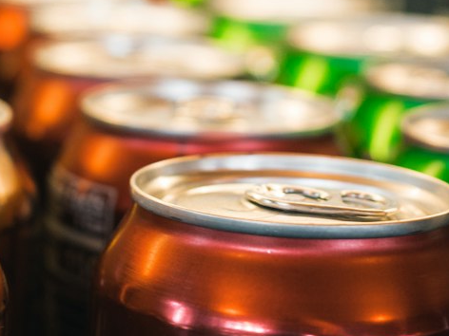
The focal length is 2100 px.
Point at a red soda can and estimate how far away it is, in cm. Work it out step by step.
Pixel: (95, 69)
Endpoints: (14, 112), (243, 55)
Size in pixels = √((243 − 14)² + (112 − 55)²) = 236 px
True size ≈ 5.8 cm
Distance from the camera = focal length × true size / size in pixels = 2100 × 5.8 / 236 = 51.6 cm
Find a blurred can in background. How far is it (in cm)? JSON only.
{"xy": [90, 230], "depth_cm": 44.1}
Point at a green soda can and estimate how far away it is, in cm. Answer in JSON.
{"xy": [366, 44], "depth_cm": 55.7}
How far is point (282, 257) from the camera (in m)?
0.367
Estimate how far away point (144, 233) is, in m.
0.383
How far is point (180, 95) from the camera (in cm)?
48.6
